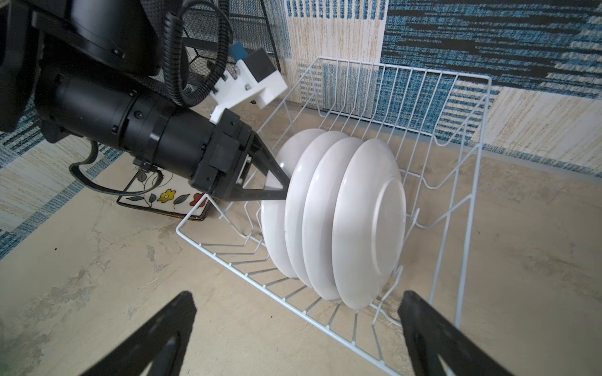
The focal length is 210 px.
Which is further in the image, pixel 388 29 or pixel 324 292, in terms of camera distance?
pixel 388 29

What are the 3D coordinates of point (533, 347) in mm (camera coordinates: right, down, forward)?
(294, 188, 263)

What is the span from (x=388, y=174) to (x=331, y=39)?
34.7cm

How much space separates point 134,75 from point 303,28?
1.389 ft

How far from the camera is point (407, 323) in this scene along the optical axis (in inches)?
3.60

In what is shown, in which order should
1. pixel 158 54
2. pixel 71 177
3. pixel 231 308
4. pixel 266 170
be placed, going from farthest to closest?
pixel 71 177, pixel 231 308, pixel 266 170, pixel 158 54

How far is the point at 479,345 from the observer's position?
10.69 inches

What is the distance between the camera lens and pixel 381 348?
11.20 inches

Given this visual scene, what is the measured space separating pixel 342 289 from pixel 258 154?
15.9 centimetres

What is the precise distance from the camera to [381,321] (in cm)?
30.1

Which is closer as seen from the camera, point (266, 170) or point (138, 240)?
point (266, 170)

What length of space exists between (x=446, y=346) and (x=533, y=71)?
1.543 ft

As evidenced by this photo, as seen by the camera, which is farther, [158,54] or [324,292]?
[324,292]

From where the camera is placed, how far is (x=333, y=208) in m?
0.219

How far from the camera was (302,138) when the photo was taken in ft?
0.865

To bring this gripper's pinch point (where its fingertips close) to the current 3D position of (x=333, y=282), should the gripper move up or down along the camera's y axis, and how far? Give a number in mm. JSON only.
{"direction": "down", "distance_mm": 50}

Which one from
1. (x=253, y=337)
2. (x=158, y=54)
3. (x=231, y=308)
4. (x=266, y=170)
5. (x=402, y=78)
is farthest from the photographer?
(x=402, y=78)

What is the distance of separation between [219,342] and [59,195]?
2.048 feet

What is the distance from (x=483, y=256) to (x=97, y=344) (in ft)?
2.042

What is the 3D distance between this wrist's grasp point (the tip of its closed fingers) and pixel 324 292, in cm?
15.9

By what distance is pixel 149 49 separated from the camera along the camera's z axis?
14.5 cm

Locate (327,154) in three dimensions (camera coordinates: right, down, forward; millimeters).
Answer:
(33, -33, 235)

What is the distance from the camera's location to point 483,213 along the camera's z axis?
1.179 ft

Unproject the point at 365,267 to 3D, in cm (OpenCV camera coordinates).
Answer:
(7.5, 8.3, 23.3)

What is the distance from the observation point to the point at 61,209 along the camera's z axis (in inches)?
20.51

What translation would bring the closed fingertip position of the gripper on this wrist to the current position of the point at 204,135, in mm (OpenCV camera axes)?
(-81, -91, 88)

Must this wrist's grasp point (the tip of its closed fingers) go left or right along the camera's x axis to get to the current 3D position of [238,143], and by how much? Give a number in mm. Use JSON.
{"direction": "left", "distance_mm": 53}
